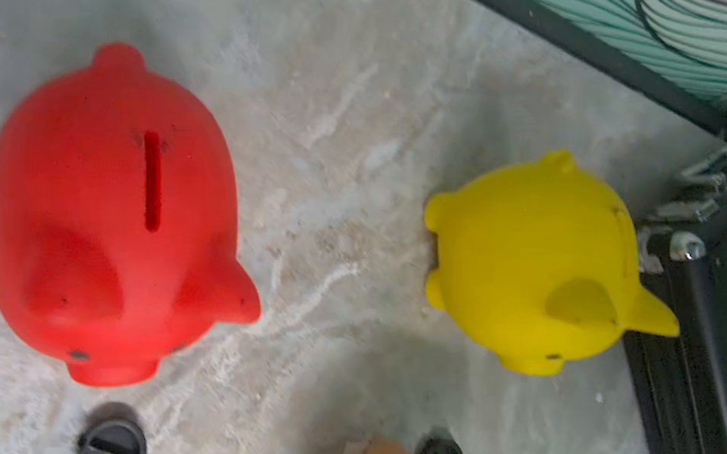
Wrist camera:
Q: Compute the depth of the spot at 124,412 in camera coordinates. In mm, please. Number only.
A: 249
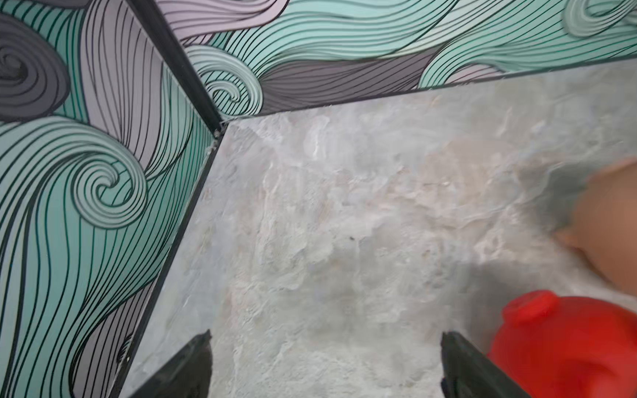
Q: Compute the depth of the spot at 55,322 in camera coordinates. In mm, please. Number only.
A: 273
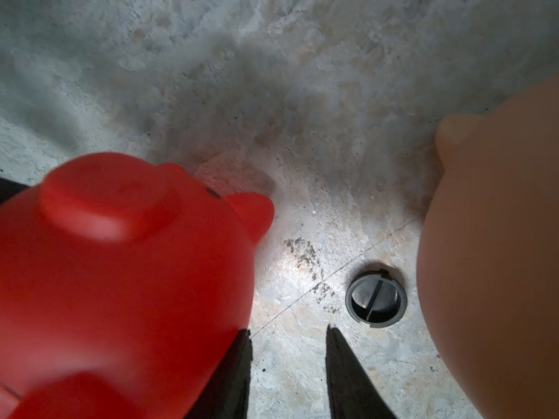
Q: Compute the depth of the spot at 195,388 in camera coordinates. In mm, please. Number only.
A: 75
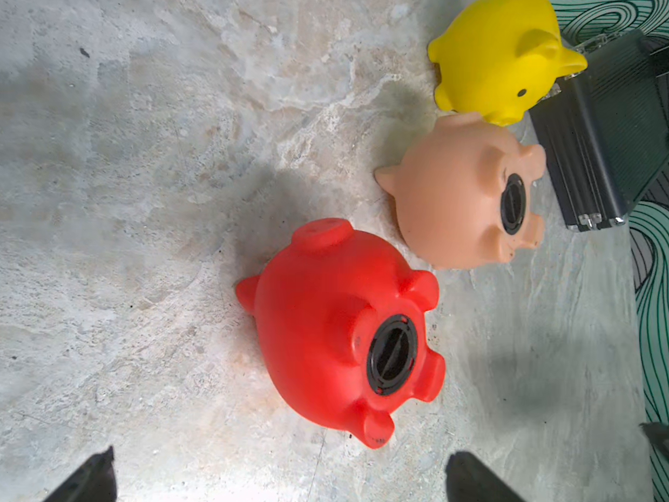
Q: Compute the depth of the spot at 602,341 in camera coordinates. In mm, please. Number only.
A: 614
